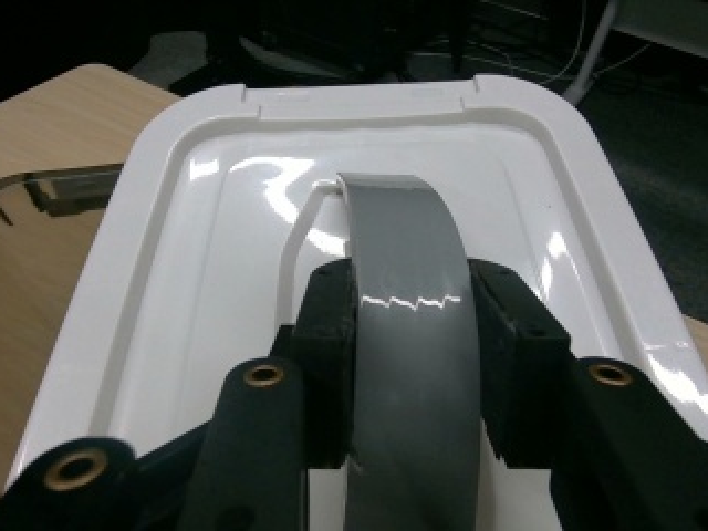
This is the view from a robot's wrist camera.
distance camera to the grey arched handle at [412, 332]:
8.7 centimeters.
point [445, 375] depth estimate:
8.5 centimeters.
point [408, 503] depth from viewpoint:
8.1 centimeters.
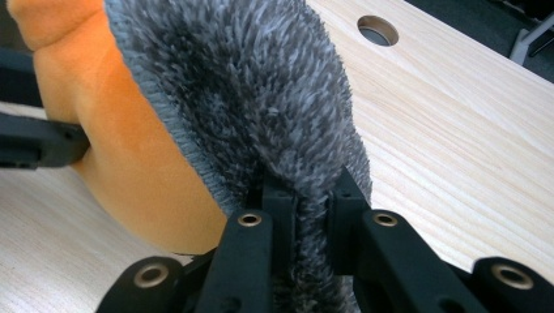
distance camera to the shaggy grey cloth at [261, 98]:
7.1 centimeters.
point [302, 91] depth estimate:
7.2 centimeters.
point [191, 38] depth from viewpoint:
7.1 centimeters.
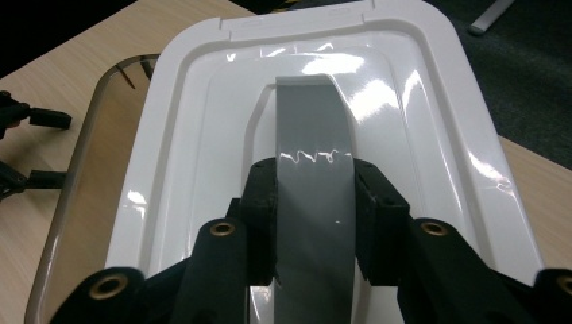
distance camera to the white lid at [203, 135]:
15.5 centimeters.
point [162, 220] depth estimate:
12.8 centimeters.
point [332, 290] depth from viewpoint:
7.8 centimeters.
